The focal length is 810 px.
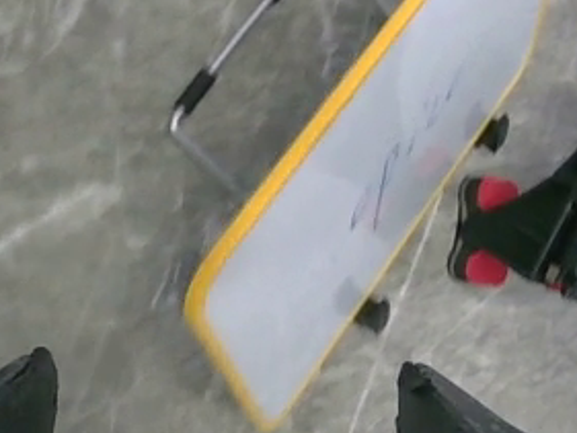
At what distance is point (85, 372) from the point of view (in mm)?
408

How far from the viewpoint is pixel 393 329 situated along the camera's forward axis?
0.518 meters

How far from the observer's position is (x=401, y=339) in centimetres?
52.2

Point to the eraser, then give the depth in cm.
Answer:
(487, 271), 53.7 cm

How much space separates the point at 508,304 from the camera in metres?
0.575

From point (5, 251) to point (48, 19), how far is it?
0.378ft

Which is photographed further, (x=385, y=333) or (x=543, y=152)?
(x=543, y=152)

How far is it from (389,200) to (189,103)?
0.118 meters

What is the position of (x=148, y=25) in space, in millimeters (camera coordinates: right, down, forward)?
(-73, -99, 424)

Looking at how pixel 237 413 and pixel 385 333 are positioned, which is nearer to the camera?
pixel 237 413

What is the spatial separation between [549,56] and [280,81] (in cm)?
22.8

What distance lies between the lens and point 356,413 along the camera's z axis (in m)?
0.504

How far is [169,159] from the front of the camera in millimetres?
431

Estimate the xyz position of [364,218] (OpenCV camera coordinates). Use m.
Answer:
(0.036, 0.002, 0.392)

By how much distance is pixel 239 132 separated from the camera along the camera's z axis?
0.455 m

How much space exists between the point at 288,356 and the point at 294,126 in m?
0.142

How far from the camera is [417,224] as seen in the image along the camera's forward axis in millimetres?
496

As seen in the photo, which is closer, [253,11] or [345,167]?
[345,167]

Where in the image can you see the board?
(413,132)
